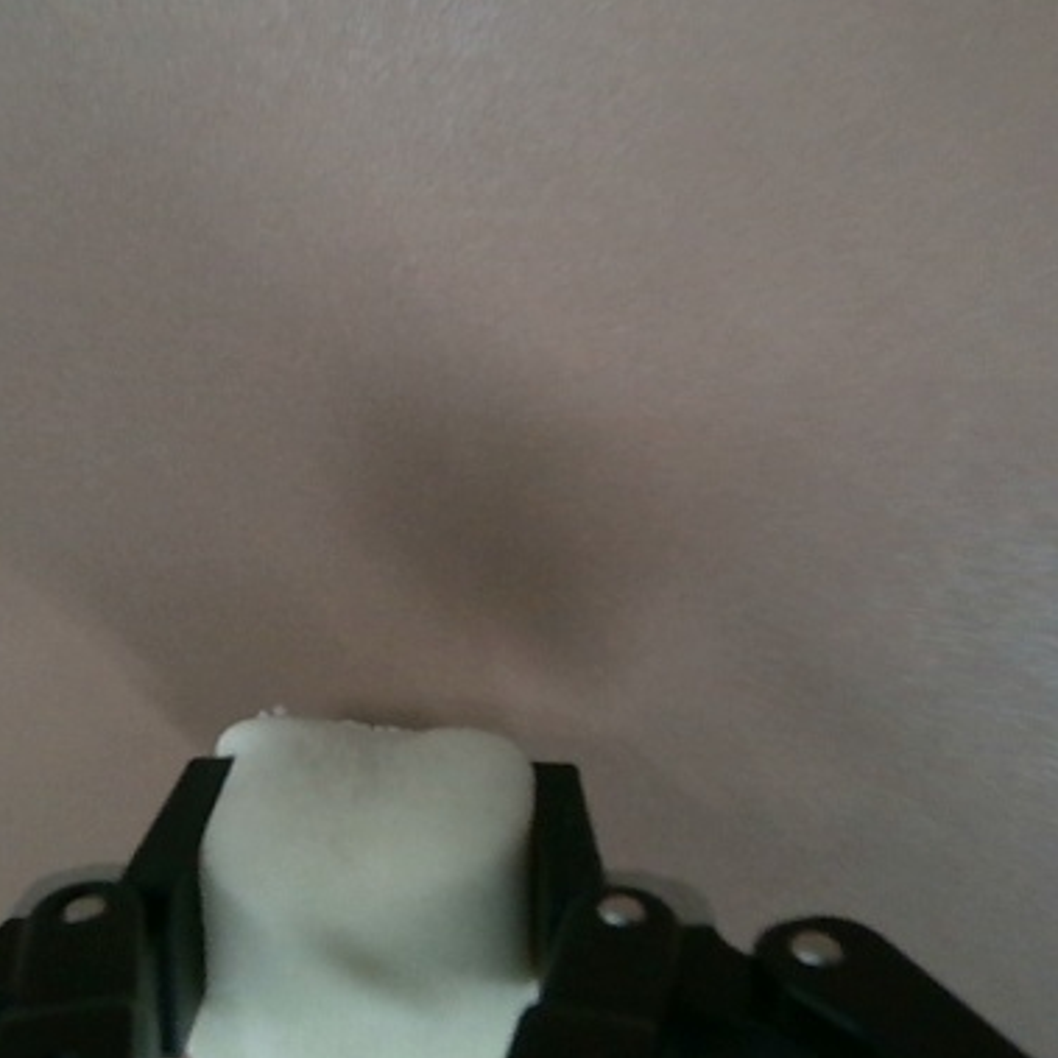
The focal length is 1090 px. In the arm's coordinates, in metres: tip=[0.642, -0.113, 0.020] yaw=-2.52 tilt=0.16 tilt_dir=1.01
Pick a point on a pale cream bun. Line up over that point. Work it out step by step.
Pale cream bun: pixel (369, 928)
Spot straight below the gripper: (379, 862)
Gap right in the image ≈ 0.007 m
Gap up in the image ≈ 0.011 m (measured parallel to the ground, though from here the point appears below the landing spot)
Image right, in the arm's axes = (cos(yaw), sin(yaw)) = (cos(-2.52), sin(-2.52)) = (-0.813, -0.582)
Image up, in the arm's axes = (-sin(yaw), cos(yaw)) = (0.582, -0.813)
Move = gap right × image right + gap up × image up = 0.007 × (-0.813, -0.582) + 0.011 × (0.582, -0.813) = (0.001, -0.013) m
Target = tip + move = (0.642, -0.113) + (0.001, -0.013) = (0.643, -0.126) m
Distance to move = √(0.001² + (-0.013)²) = 0.013 m
Lined up before the move (within 0.02 m)? 0.013 < 0.02, so yes
